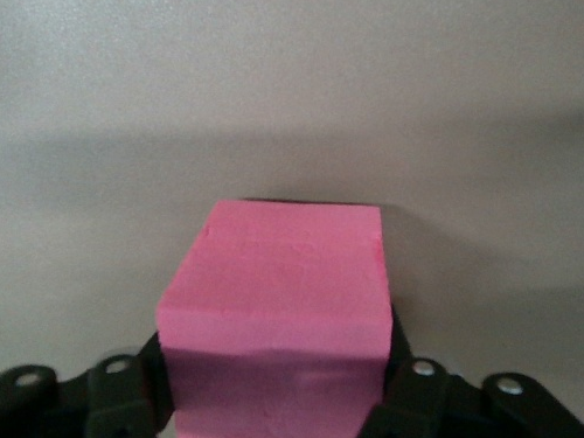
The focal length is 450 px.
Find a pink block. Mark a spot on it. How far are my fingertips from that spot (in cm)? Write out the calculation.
Where the fingertips would meet: pixel (286, 338), depth ~ 16.4 cm
Pink block: pixel (276, 305), depth ~ 11.2 cm
Forward = object depth - fingertip depth = 11.2 - 16.4 = -5.2 cm
Right of the fingertips ~ 0.1 cm
Down from the fingertips ~ -2.8 cm
Straight-line distance = sqrt(forward**2 + right**2 + down**2) = sqrt((-5.2)**2 + 0.1**2 + (-2.8)**2) = 5.9 cm
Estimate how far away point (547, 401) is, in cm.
10.0
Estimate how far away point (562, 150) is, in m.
0.158
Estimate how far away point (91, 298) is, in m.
0.192
